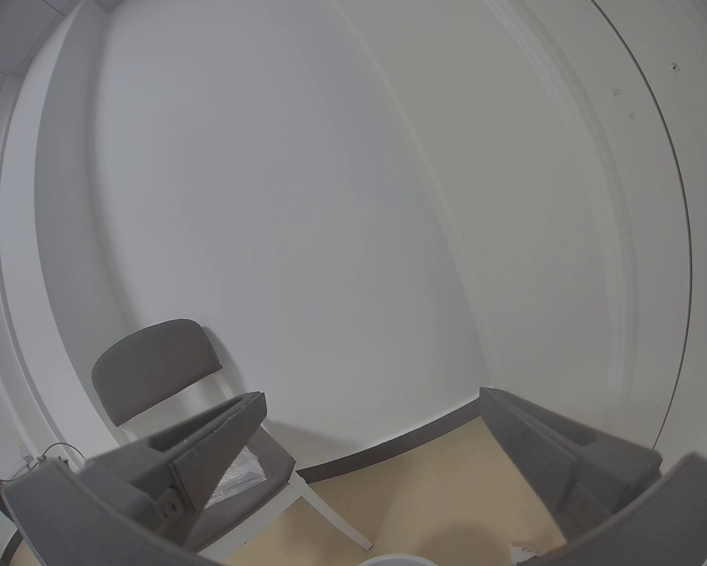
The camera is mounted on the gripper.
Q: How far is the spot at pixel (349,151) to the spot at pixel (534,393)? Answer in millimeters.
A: Somewhere around 727 mm.
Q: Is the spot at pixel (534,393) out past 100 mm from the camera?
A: Yep
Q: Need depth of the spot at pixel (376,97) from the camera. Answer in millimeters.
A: That's 589 mm.
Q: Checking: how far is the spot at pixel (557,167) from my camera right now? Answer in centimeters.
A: That's 14.5 cm.
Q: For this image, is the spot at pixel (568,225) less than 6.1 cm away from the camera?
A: Nope
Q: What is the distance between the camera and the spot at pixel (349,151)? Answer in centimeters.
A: Roughly 61.1 cm from the viewpoint.
